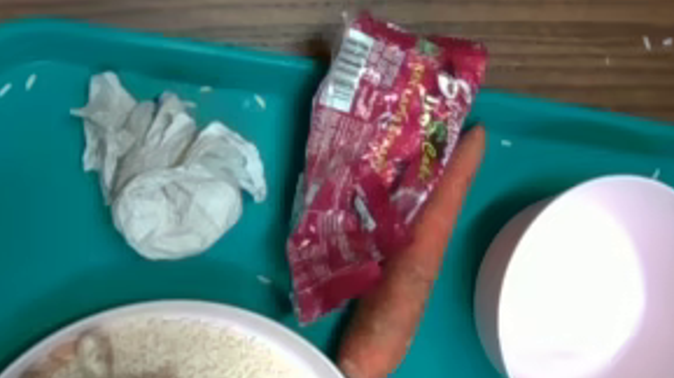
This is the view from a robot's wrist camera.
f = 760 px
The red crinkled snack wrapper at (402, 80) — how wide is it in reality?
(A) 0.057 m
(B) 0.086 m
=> A
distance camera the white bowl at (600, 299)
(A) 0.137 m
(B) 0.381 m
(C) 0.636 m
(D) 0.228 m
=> B
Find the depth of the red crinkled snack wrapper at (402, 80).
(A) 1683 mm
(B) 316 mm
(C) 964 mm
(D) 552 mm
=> B
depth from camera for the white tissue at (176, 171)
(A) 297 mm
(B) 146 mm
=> A
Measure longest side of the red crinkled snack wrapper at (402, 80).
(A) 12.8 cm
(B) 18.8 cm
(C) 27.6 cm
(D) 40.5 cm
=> A
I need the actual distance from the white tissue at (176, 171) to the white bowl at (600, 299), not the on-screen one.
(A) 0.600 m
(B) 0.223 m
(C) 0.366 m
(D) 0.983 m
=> B
